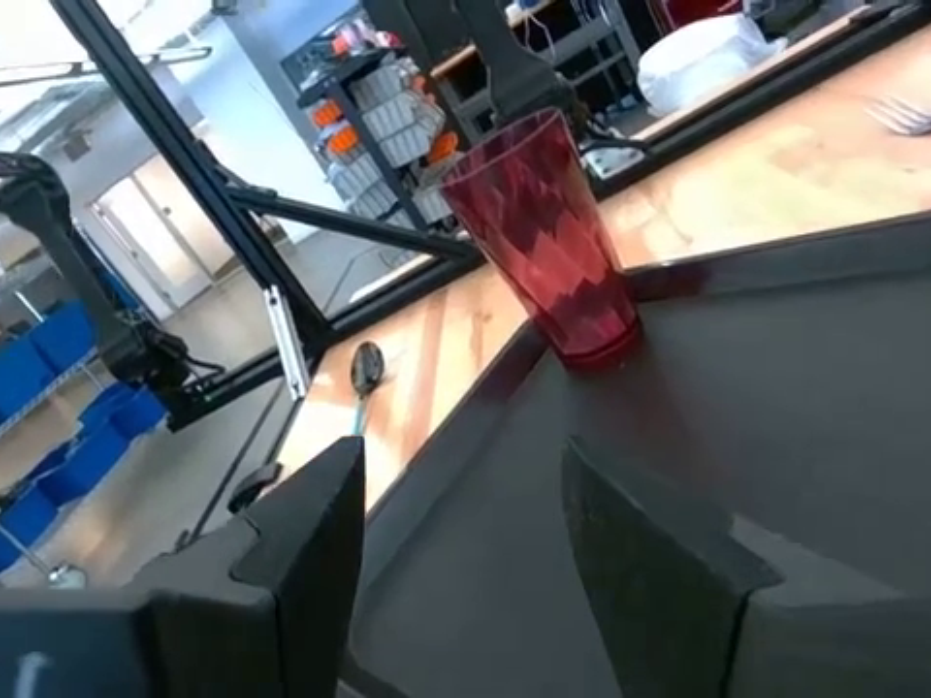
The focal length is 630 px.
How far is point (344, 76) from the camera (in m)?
2.46
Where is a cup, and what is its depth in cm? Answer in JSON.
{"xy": [516, 190], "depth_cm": 38.3}
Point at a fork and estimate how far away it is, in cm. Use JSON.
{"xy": [912, 123], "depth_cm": 44.9}
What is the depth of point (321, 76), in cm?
247.8
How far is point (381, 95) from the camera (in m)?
2.50
